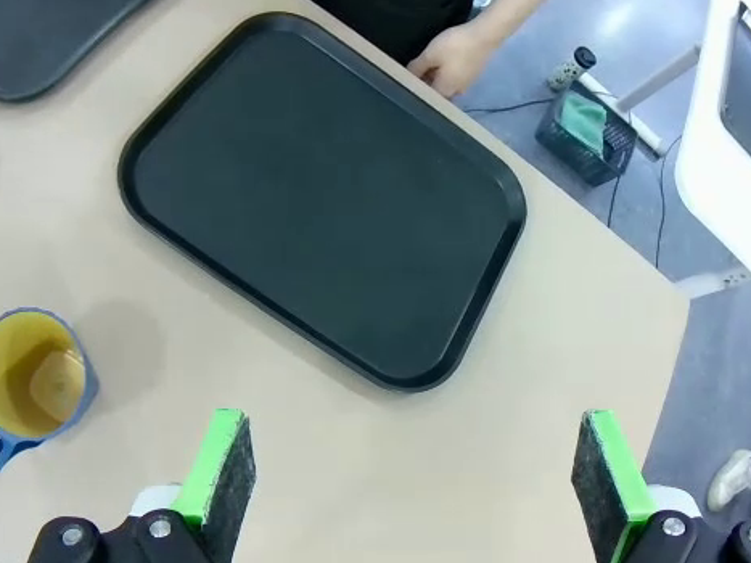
If you kept only the pixel columns with index below width / 2, would the mug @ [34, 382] still be visible?
Yes
To push the mug out of the shot without it ever being centred, should the camera turn left or right?
Right
